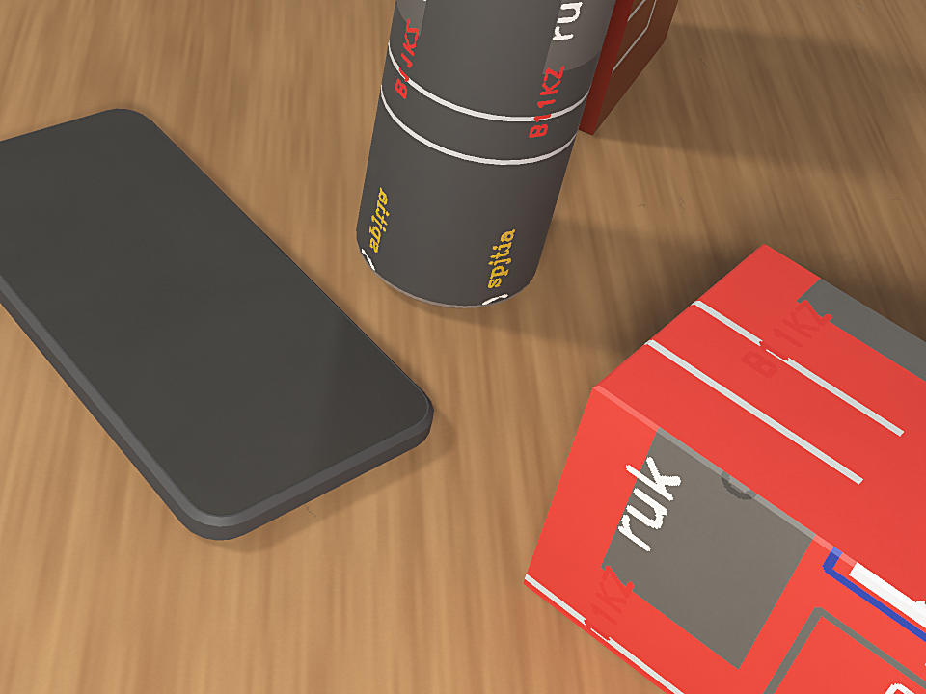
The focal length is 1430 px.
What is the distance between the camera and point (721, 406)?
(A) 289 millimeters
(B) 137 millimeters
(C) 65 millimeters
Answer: A
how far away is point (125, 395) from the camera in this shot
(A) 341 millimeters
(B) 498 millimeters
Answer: A
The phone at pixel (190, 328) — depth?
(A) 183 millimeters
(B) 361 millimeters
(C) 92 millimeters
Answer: B
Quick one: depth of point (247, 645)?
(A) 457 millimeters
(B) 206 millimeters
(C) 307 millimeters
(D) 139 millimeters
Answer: C
